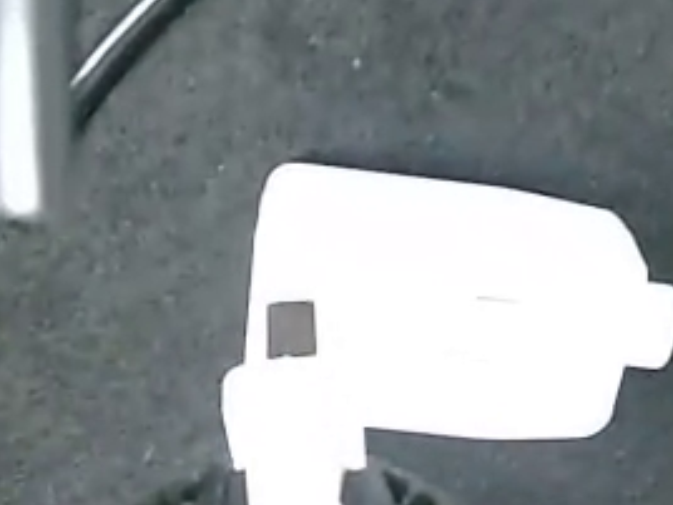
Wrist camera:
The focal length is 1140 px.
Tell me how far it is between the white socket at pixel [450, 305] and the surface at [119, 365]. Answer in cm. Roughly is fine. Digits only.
6

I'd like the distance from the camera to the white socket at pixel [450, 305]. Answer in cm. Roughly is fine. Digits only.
14

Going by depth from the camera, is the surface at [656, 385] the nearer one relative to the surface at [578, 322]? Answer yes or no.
no

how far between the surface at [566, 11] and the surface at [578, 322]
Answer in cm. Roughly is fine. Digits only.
4

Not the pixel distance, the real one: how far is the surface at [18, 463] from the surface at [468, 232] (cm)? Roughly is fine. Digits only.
8

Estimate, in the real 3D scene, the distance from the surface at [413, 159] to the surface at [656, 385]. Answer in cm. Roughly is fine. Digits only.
5

